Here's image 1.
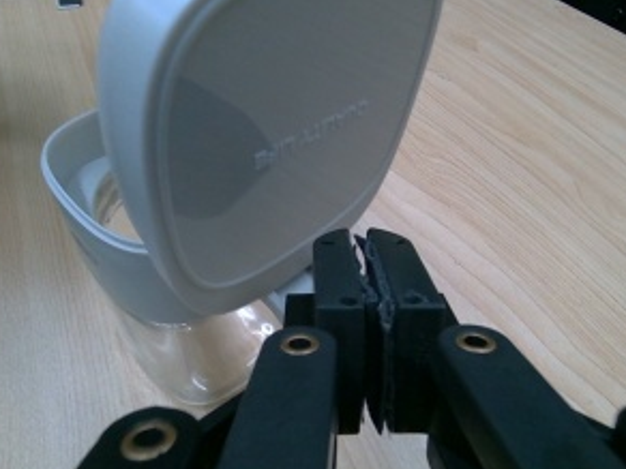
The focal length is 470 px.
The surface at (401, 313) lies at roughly 7.7 cm from the camera.
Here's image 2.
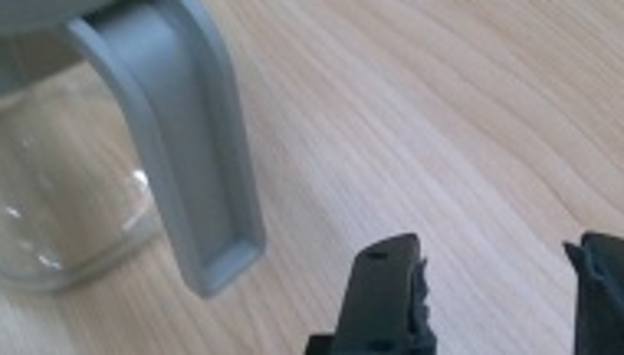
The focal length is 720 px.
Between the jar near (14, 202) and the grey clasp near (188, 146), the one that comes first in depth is the grey clasp.
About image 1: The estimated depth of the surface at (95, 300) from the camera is 23.2 cm.
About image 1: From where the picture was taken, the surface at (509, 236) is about 27.4 cm away.
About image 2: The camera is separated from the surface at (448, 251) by 21.0 cm.
